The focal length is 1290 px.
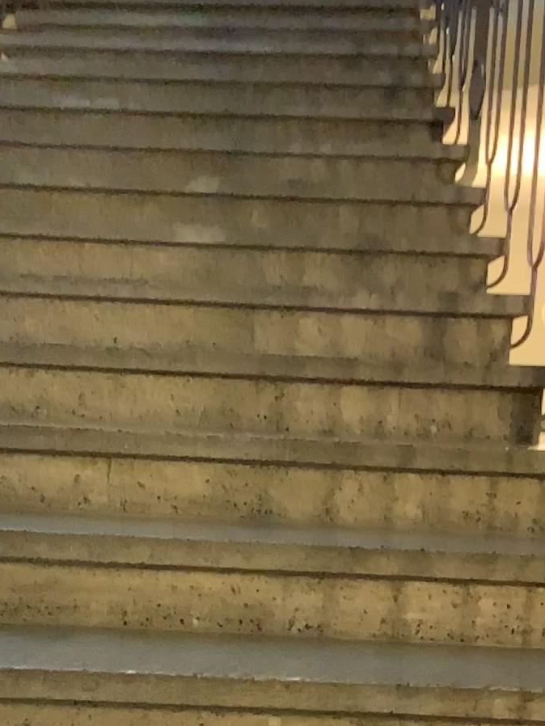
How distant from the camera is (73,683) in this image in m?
1.84

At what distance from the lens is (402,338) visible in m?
3.02

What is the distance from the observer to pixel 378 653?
205 cm

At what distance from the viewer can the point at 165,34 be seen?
503 centimetres

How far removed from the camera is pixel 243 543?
7.39 ft

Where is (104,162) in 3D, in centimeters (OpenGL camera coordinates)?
(-49, 58, -383)

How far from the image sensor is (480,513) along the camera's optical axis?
7.89ft

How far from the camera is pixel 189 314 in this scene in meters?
2.98

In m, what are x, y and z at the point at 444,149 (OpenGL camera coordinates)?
(0.52, 0.65, -4.11)

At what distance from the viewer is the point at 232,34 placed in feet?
16.4

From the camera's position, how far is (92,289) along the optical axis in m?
3.04

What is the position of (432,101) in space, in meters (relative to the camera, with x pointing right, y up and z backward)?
(0.52, 0.85, -4.42)
